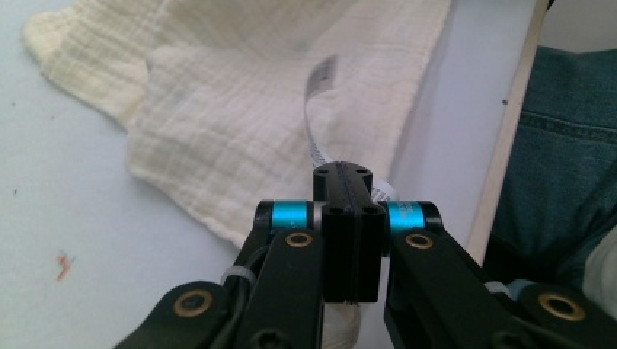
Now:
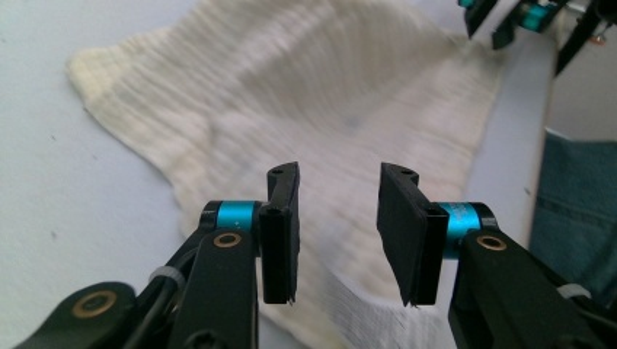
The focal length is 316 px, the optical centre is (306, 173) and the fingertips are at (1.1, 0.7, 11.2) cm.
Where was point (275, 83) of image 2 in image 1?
[210, 12]
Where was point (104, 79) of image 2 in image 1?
[57, 41]
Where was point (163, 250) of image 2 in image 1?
[118, 194]
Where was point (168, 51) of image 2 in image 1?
[113, 2]
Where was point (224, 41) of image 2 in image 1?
out of view
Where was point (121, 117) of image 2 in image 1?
[74, 74]
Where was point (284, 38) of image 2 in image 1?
out of view
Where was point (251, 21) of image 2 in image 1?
out of view
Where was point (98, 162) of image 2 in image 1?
[55, 121]
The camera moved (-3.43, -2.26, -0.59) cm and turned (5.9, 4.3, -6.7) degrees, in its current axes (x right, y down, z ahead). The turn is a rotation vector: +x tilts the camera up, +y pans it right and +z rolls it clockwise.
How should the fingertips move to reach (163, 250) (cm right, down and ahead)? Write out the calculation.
Same point in image 1: (118, 194)
Lens distortion: small
Without the rotation = (118, 194) rotated by (-5.9, -4.3, 6.7) degrees = (79, 204)
Parallax in x = 79 − 163 = -84 px
Pixels from centre = 79 − 306 = -227 px
Depth = (focal length × move right − pixels from centre × move ahead) ÷ parallax = (316 × (-3.43) − (-227) × (-0.59)) ÷ (-84) = (-1083.88 − 133.93) ÷ (-84) = -1217.81 ÷ (-84) = 14.5 cm
Right of the camera = (x − centre x) × depth ÷ focal length = (163 − 306) × 14.5 ÷ 316 = -6.6 cm
Down from the camera = (y − centre y) × depth ÷ focal length = (250 − 173) × 14.5 ÷ 316 = 3.5 cm
From the fingertips = (right, down, depth) − fingertips = (-6.6, 3.5, 14.5) − (1.1, 0.7, 11.2) = (-7.7, 2.8, 3.3) cm
Would the fingertips close on that exact spot? no
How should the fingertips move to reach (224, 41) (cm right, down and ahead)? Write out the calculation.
Same point in image 1: out of view, so can't triangulate
Depth by eye ≈ 22.3 cm
Right of the camera = (x − centre x) × depth ÷ focal length = (224 − 306) × 22.3 ÷ 316 = -5.8 cm
Down from the camera = (y − centre y) × depth ÷ focal length = (41 − 173) × 22.3 ÷ 316 = -9.3 cm
From the fingertips = (right, down, depth) − fingertips = (-5.8, -9.3, 22.3) − (1.1, 0.7, 11.2) = (-6.9, -10.0, 11.1) cm
Would the fingertips close on that exact spot? no
